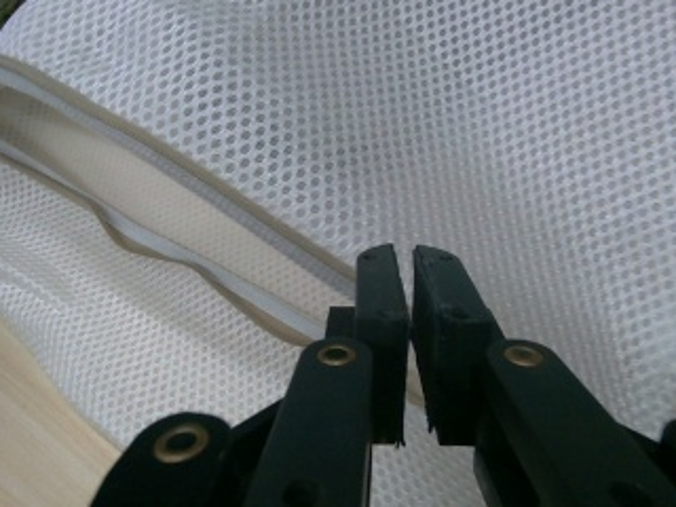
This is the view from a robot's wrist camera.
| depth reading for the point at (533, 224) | 17 centimetres |
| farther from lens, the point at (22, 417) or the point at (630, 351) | the point at (22, 417) |
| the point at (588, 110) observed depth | 17 centimetres |
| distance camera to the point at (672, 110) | 16 centimetres |
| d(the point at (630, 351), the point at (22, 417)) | 25 centimetres |
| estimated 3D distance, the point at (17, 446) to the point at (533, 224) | 23 centimetres |
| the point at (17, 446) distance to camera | 21 centimetres |
